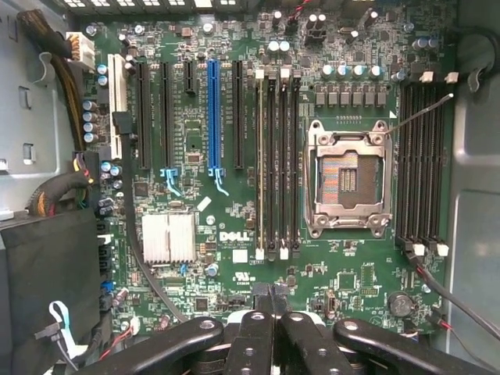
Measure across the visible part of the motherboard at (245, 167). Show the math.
Physical span: about 30.5 cm
Opposite edges: (102, 169), (449, 166)
Span in pixels = sqrt((449 - 102)^2 + (169 - 166)^2) = 347 px
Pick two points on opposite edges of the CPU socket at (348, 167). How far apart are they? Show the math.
Physical span: about 8.4 cm
Opposite edges: (348, 131), (348, 228)
Span in pixels = 228 - 131 = 97 px
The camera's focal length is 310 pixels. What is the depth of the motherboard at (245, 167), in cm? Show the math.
Distance from the camera = focal length * physical span / span in pixels = 310 * 30.5 / 347 = 27.2 cm
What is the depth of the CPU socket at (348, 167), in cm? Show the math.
Distance from the camera = focal length * physical span / span in pixels = 310 * 8.4 / 97 = 26.8 cm
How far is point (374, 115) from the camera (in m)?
0.266
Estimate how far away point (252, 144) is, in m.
0.270
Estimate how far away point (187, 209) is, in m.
0.274
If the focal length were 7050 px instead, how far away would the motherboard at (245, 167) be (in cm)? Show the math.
Distance from the camera = focal length * physical span / span in pixels = 7050 * 30.5 / 347 = 619.7 cm
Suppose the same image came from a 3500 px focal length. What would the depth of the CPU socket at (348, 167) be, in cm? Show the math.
Distance from the camera = focal length * physical span / span in pixels = 3500 * 8.4 / 97 = 303.1 cm
